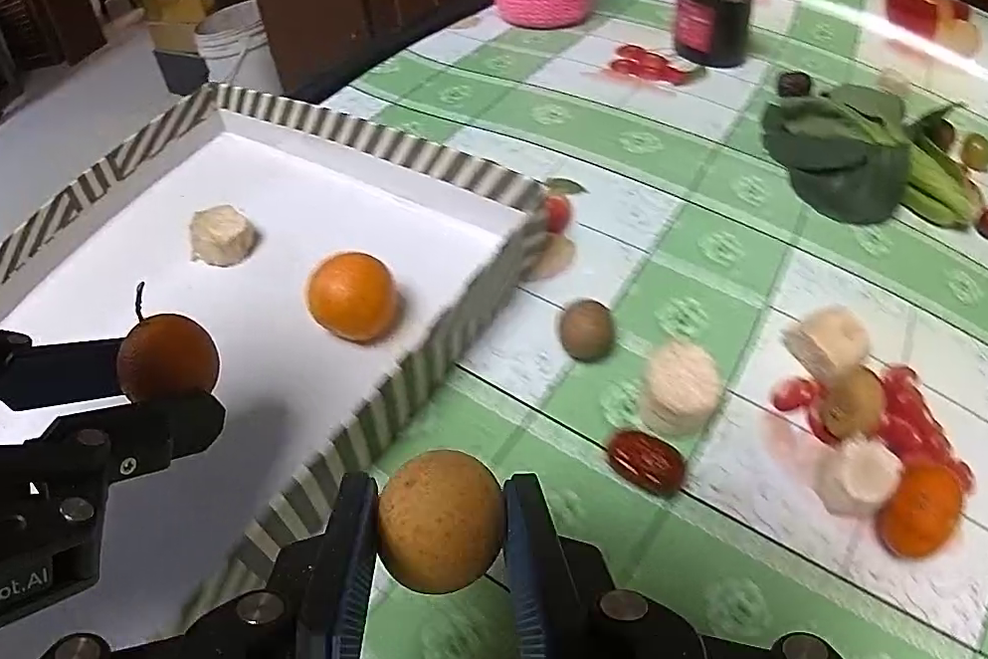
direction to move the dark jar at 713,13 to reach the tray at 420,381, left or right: left
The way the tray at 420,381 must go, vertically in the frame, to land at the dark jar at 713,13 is up.
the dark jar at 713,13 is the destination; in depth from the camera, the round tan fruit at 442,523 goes farther
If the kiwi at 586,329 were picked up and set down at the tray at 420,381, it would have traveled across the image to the left.
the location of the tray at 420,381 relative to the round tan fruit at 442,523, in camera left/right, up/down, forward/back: 0.2 in to the left, 0.6 in up and 4.3 in forward
